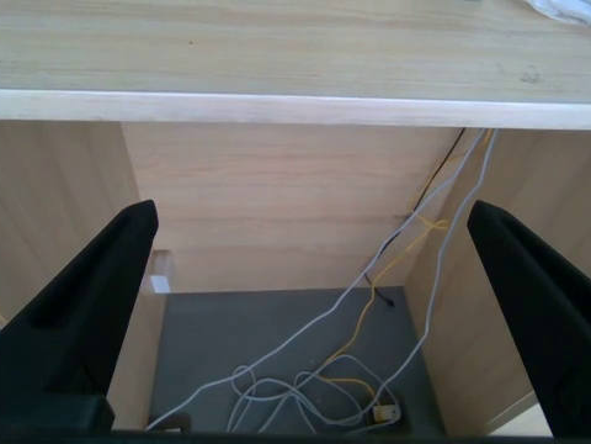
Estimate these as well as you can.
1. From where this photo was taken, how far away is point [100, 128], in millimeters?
642 millimeters, roughly.
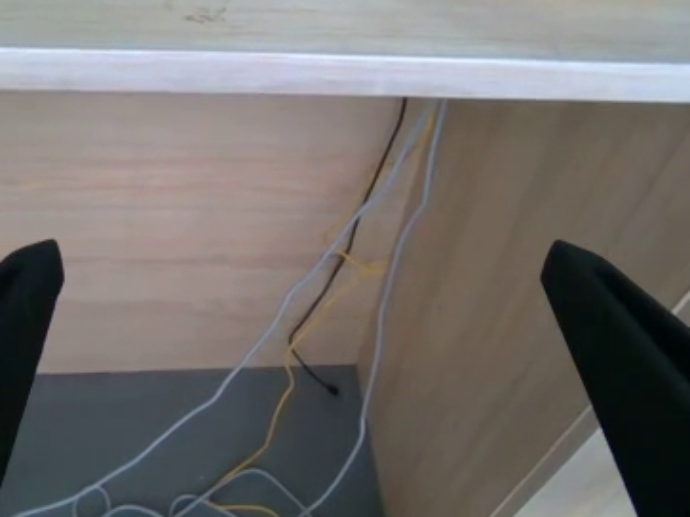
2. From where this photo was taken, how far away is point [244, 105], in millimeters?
792 millimeters, roughly.
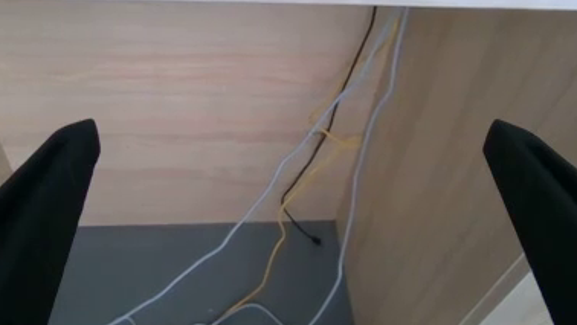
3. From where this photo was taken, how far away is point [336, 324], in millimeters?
1110 millimeters, roughly.
